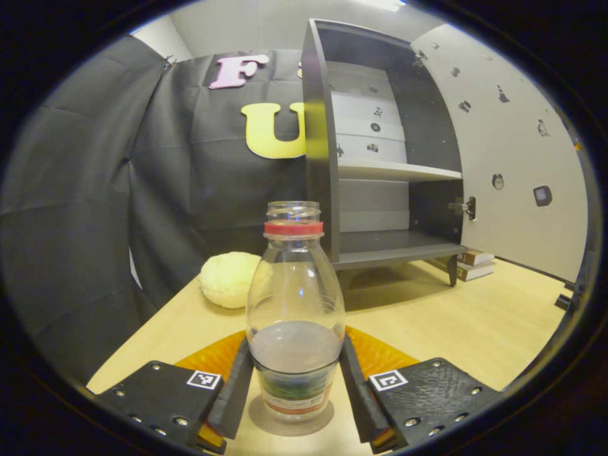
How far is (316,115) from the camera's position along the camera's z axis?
44.7 centimetres

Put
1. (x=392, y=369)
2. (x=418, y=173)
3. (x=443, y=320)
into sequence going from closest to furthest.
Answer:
(x=392, y=369)
(x=443, y=320)
(x=418, y=173)

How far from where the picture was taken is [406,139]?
653 mm

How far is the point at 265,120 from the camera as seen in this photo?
73.0 centimetres

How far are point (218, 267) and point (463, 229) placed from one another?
626 millimetres

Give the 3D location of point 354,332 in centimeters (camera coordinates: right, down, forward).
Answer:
(3.5, 8.1, 11.8)

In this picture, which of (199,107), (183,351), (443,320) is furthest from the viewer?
(199,107)

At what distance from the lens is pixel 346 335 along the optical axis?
11.6 cm

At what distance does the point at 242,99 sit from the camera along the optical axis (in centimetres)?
70.8

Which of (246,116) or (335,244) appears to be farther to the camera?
(246,116)

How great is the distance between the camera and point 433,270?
0.575 metres

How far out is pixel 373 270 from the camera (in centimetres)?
62.9

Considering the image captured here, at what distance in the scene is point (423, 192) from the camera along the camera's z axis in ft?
1.908

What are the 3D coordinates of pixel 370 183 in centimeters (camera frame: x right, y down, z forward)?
(22.1, -16.5, 62.7)

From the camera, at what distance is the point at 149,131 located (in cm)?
61.8

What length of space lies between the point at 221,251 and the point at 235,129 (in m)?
0.579

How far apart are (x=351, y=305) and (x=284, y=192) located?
20.95 inches

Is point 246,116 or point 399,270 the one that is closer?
point 399,270

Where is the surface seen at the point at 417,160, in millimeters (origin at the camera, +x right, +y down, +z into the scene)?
(419, -281, 619)

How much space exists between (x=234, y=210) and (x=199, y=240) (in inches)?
8.02

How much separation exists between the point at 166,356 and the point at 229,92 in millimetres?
1093

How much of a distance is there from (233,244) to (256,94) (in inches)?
30.67

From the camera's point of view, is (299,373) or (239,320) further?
(239,320)
